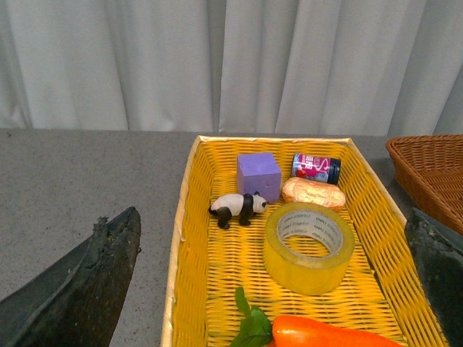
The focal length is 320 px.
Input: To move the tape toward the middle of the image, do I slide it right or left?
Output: left
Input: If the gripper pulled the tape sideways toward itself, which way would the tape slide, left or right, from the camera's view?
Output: left
